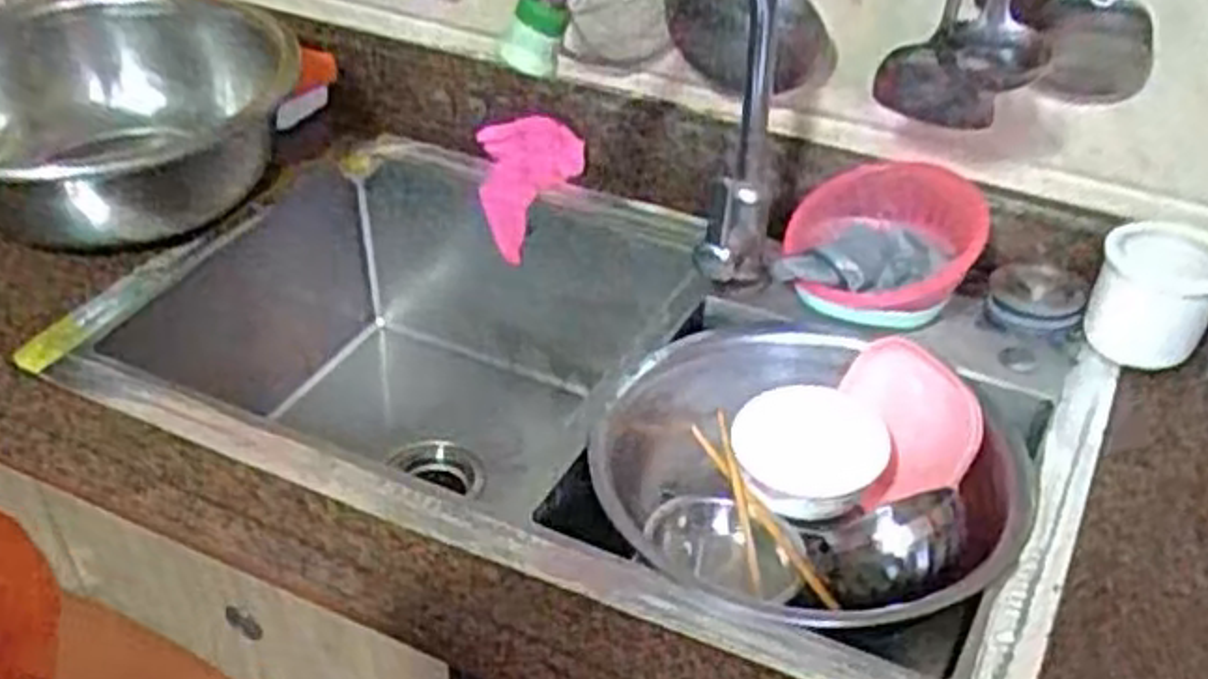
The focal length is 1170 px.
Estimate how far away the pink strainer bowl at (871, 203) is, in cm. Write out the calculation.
Edge pixels: (781, 240), (989, 240)
Real span ~ 18.6 cm
Span in pixels = 989 - 781 = 208 px
Distance = focal length * real span / span in pixels = 1170 * 18.6 / 208 = 104.6 cm
